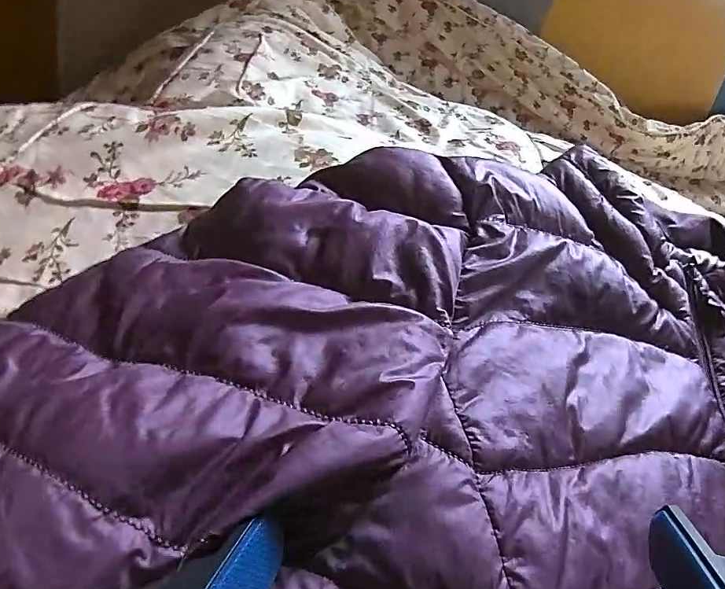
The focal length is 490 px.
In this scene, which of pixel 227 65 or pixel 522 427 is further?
pixel 227 65

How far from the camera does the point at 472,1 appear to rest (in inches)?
27.51

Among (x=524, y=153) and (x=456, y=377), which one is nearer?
(x=456, y=377)

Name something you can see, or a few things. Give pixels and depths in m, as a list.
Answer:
- cream floral quilt (73, 170): 0.228 m

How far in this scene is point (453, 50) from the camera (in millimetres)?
747

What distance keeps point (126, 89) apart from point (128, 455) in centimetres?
56.5

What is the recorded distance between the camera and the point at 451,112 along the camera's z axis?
51.7cm

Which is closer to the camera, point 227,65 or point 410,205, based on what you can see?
point 410,205

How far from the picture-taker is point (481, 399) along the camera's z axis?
14.8 centimetres

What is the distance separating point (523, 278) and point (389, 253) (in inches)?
2.30

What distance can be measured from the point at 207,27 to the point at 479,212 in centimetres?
52.1

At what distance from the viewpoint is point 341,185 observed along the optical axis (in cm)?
21.0

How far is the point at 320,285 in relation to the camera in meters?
0.17

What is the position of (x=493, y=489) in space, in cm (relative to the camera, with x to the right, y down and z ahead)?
(3.7, 5.6, 12.7)

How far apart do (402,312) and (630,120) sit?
74.4 centimetres

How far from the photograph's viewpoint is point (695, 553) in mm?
69

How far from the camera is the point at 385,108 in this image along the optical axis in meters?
0.49

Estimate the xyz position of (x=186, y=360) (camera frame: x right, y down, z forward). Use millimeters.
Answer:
(-52, 17, 135)
